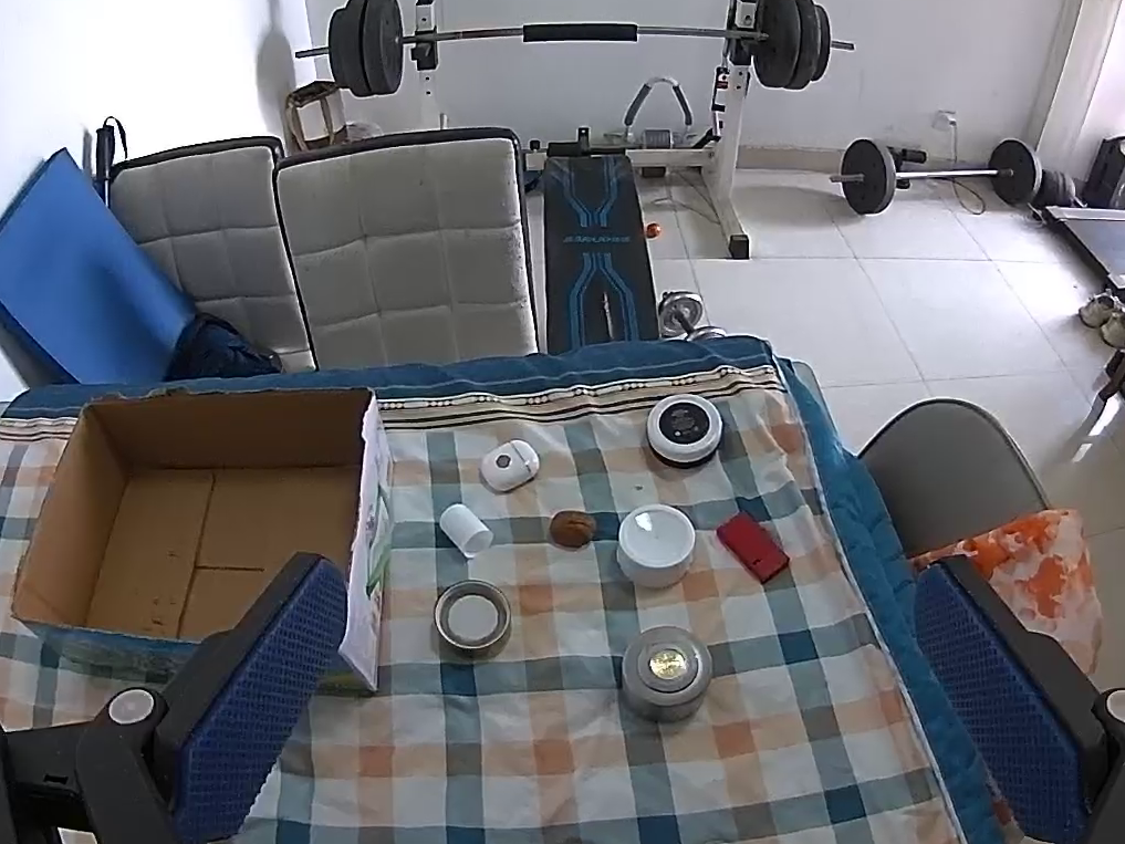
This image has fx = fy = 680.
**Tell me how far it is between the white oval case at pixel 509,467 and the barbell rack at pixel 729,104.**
roughly 179.7 cm

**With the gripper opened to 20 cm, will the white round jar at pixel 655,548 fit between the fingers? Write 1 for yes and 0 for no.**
1

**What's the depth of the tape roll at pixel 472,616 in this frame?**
roughly 51.6 cm

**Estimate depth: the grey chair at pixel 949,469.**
roughly 59.3 cm

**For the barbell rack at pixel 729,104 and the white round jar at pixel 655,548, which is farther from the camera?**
the barbell rack

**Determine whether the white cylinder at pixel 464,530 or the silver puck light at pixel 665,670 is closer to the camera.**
the silver puck light

